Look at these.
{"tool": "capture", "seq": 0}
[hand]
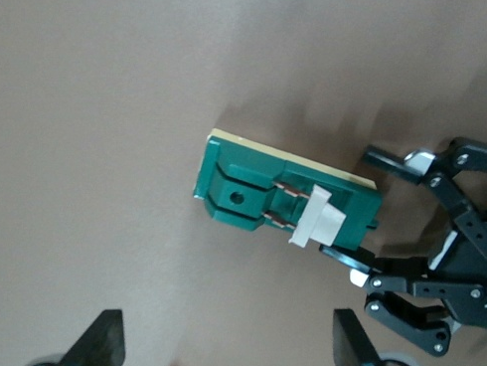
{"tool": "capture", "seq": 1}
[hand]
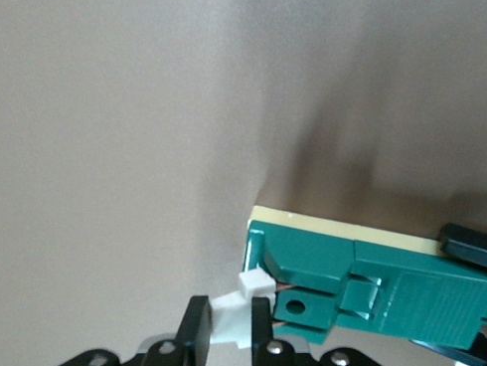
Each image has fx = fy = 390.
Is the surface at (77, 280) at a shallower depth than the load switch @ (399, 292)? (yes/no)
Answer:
No.
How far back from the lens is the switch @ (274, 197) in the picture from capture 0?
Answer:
About 24.4 cm.
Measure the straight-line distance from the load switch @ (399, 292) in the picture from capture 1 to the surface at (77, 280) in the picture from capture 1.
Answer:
Straight line: 19.6 cm.
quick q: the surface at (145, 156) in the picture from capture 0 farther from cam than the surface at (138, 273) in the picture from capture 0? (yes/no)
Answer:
No.
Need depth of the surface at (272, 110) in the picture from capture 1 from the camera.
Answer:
18.5 cm from the camera.
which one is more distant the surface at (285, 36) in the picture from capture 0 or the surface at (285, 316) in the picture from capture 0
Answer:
It's the surface at (285, 316) in the picture from capture 0.
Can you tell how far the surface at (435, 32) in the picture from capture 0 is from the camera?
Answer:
22.1 cm from the camera.
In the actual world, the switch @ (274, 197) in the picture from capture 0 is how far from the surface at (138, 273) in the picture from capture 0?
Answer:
The distance is about 14.4 cm.
